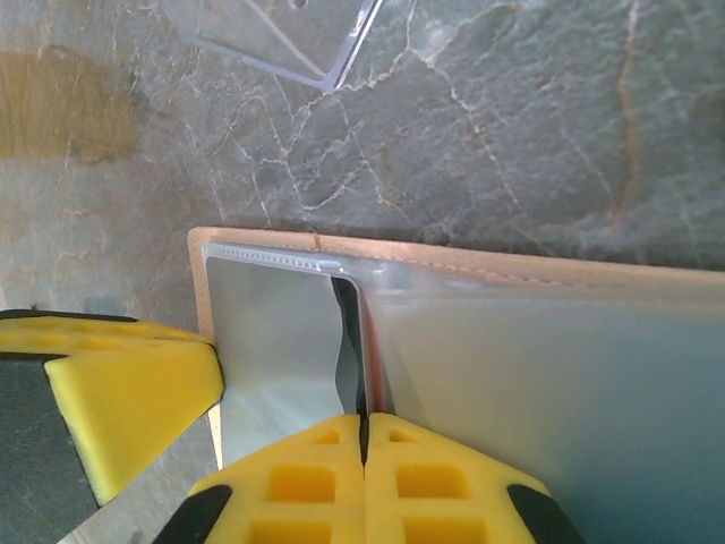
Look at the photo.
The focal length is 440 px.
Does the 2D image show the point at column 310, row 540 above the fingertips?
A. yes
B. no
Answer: B. no
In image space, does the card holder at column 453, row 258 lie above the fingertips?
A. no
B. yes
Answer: B. yes
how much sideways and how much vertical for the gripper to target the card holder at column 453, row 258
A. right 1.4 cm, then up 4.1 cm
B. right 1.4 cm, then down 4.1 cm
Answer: A. right 1.4 cm, then up 4.1 cm
